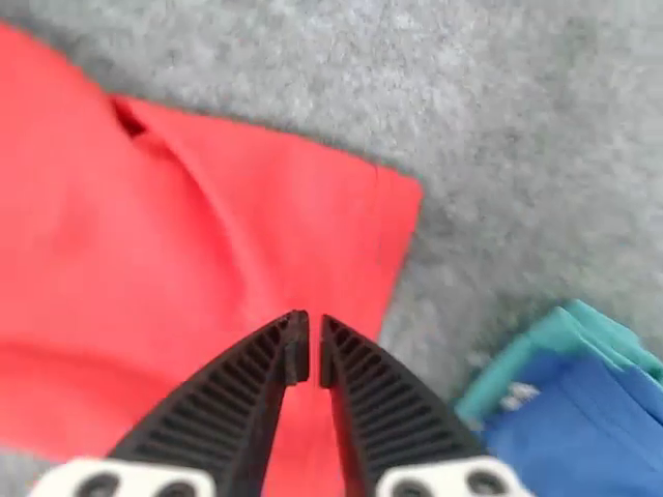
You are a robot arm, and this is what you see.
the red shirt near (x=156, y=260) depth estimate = 0.172m
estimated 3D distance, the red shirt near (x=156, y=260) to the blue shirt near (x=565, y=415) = 0.159m
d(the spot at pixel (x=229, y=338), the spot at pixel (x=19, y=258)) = 0.080m
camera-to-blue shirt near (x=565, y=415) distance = 0.170m
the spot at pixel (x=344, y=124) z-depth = 0.183m
